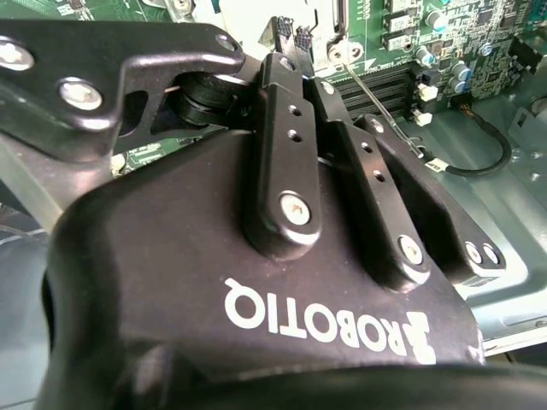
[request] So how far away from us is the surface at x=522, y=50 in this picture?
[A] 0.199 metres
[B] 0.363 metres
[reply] [A] 0.199 metres
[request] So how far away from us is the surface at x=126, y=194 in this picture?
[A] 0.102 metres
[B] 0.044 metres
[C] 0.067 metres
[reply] [C] 0.067 metres
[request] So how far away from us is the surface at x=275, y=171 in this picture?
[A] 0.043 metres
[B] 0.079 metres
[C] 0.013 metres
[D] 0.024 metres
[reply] [B] 0.079 metres
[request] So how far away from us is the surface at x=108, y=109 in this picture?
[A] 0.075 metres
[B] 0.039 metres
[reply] [A] 0.075 metres
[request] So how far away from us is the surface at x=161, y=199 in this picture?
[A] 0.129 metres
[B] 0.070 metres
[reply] [B] 0.070 metres
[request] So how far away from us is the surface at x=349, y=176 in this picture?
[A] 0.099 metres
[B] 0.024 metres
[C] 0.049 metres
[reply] [A] 0.099 metres
